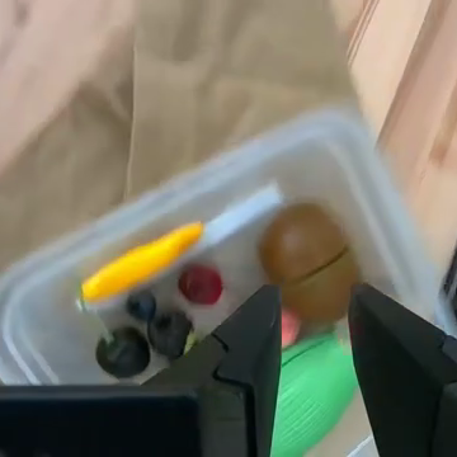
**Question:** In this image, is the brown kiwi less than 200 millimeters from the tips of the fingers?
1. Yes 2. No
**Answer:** 1

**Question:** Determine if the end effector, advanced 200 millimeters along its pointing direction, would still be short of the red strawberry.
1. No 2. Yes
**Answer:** 1

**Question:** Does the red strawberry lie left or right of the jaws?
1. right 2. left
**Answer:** 2

